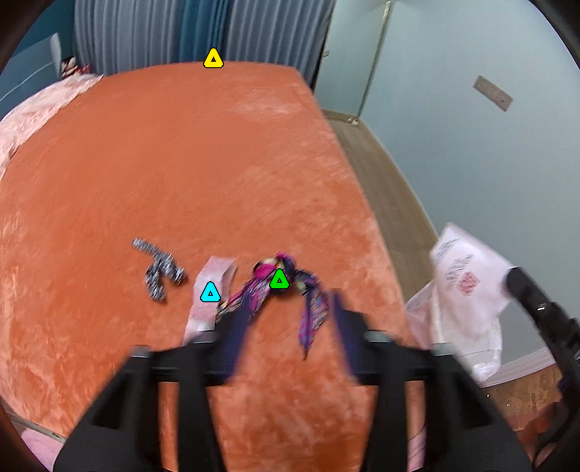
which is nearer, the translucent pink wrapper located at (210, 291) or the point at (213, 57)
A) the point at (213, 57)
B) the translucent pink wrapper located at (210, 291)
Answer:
B) the translucent pink wrapper located at (210, 291)
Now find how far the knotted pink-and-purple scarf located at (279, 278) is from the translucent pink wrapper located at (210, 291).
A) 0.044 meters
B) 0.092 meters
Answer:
B) 0.092 meters
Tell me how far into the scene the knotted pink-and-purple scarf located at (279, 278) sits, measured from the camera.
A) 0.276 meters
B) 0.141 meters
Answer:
A) 0.276 meters
